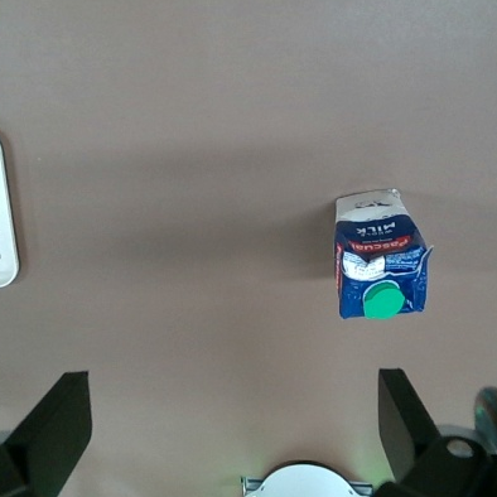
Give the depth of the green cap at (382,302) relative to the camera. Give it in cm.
39.6 centimeters.

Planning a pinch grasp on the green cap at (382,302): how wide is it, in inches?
1.4 inches.

